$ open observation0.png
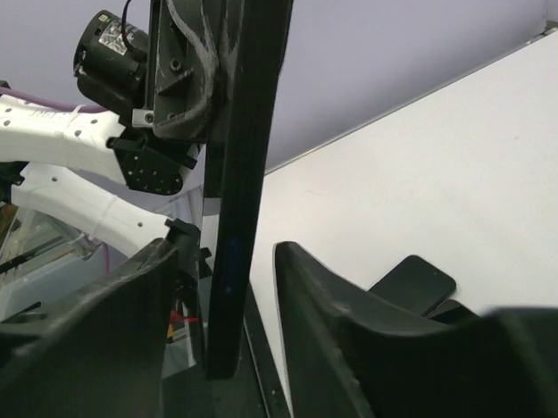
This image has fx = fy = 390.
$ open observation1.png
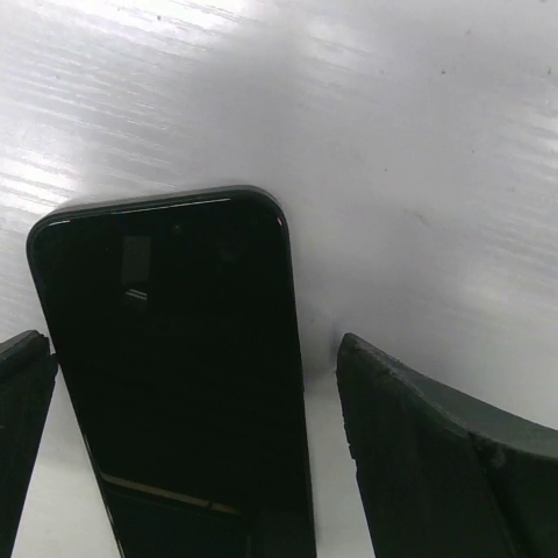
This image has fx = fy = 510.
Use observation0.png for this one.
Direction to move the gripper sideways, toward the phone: right.
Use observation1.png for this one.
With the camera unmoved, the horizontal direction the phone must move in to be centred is right.
